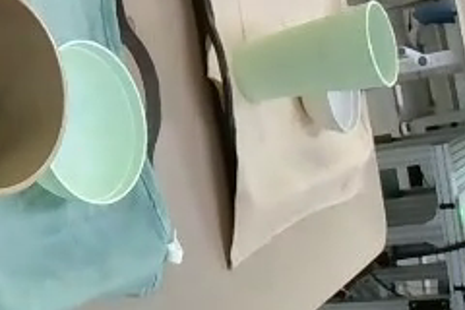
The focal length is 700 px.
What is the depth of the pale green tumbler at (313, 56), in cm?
71.0
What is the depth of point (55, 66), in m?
0.29
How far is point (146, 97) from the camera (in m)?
0.57
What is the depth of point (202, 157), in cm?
68.2
